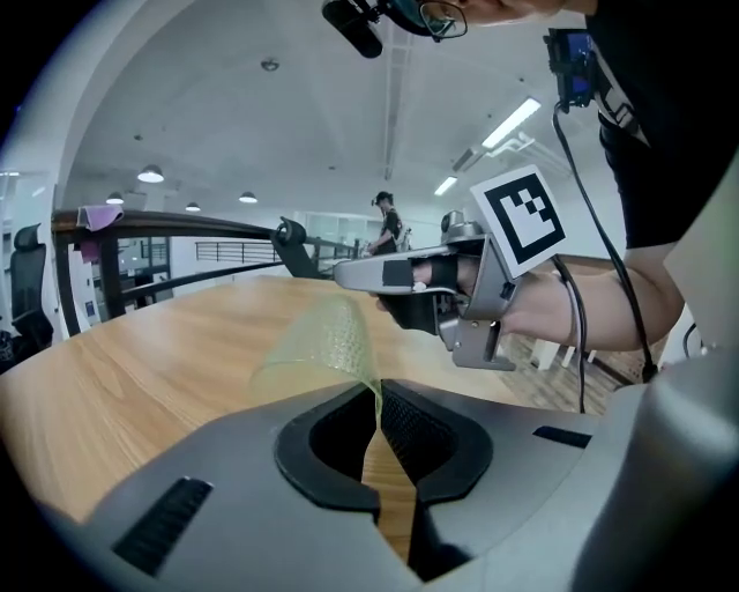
Input: From the camera's viewpoint, is the spot at pixel (405, 217) closer in than the spot at pixel (492, 228)?
Output: No.
Input: The spot at pixel (313, 167): more than 300cm from the lens or not?
Output: Yes.
Input: Depth reading at the spot at pixel (439, 146)? Answer in centimeters.
Output: Depth: 297cm.
Input: Please estimate how far the spot at pixel (492, 228) lies from the spot at pixel (519, 174). Answer in centimeters.
Output: They're about 5cm apart.
Input: From where this photo was taken, how far away is the spot at pixel (519, 174)? Answer in centimeters.
Output: Estimated at 9cm.
